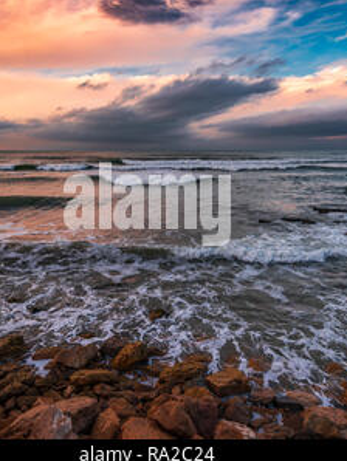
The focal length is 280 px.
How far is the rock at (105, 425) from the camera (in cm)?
265.8
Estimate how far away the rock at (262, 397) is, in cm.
321.1
